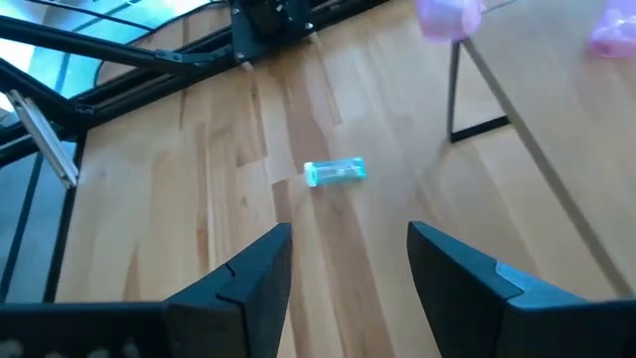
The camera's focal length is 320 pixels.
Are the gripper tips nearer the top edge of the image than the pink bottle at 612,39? No
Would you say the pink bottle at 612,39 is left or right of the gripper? Right
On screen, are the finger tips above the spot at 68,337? Yes
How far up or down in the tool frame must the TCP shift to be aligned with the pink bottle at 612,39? Up: 6.5 cm
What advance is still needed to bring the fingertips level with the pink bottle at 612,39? Approx. 8.4 cm
